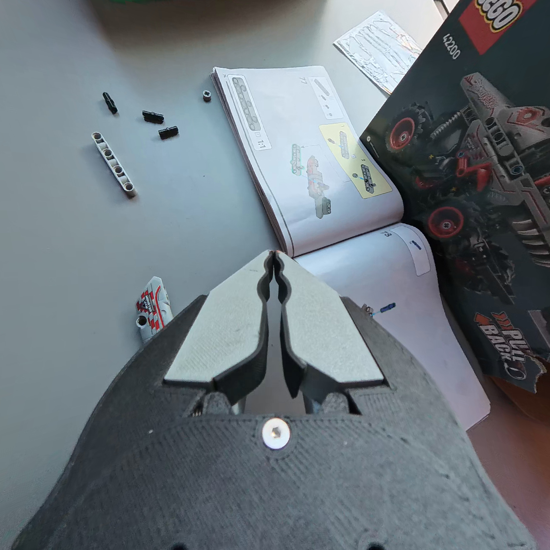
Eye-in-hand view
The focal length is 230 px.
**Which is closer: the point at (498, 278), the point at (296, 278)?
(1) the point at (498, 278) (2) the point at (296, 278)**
(2)

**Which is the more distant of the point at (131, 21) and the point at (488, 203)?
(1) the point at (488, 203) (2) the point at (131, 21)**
(2)

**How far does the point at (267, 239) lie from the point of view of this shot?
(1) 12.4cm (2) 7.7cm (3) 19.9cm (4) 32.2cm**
(3)

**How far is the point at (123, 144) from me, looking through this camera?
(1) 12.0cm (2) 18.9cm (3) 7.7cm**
(2)

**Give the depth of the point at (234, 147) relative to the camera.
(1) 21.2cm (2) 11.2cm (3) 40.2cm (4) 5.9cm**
(1)

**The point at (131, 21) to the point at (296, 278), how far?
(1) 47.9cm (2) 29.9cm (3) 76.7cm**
(2)

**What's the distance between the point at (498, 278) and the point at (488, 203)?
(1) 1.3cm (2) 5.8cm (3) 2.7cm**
(2)

